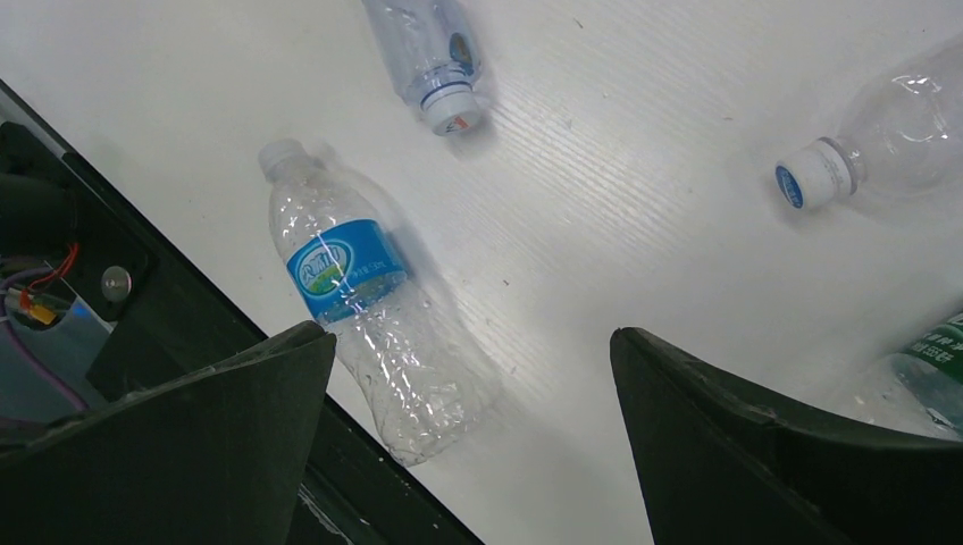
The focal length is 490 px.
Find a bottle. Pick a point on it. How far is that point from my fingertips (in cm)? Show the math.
Where the fingertips would meet: at (469, 330), depth: about 14.9 cm
Bottle: at (426, 42), depth: about 29.7 cm
Forward = object depth - fingertip depth = 29.7 - 14.9 = 14.8 cm
Right of the fingertips: about -2.9 cm
Down from the fingertips: about -15.7 cm
Distance = sqrt(forward^2 + right^2 + down^2) = sqrt(14.8^2 + (-2.9)^2 + (-15.7)^2) = 21.8 cm
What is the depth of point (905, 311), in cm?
26.3
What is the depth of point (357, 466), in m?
0.346
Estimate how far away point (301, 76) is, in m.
0.357
